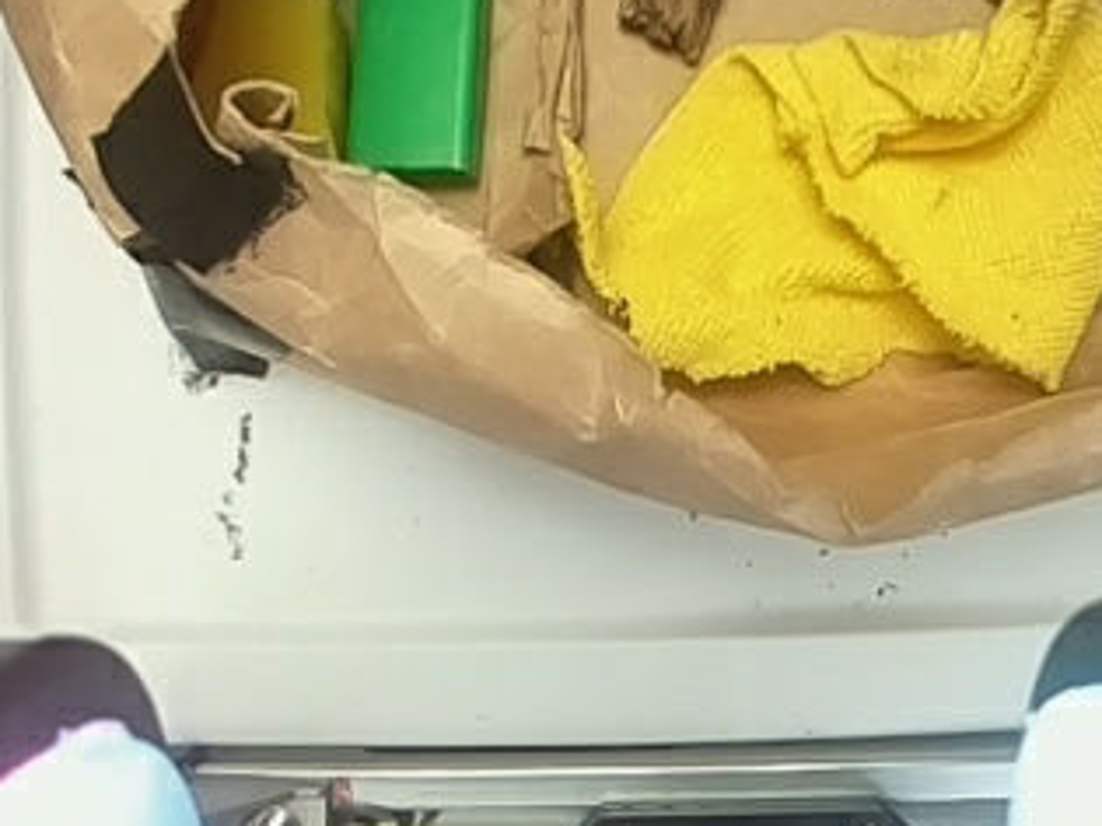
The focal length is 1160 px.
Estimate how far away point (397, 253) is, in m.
0.157
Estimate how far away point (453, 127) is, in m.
0.263
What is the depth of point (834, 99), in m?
0.264
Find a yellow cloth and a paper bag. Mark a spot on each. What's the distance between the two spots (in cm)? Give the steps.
Yellow cloth: pixel (872, 215), depth ~ 25.4 cm
Paper bag: pixel (551, 369), depth ~ 15.3 cm
Difference in the image plane ~ 7.5 cm
Depth difference = 25.4 - 15.3 = 10.1 cm
Total distance = sqrt(difference in the image plane**2 + depth difference**2) = sqrt(7.5**2 + 10.1**2) = 12.6 cm
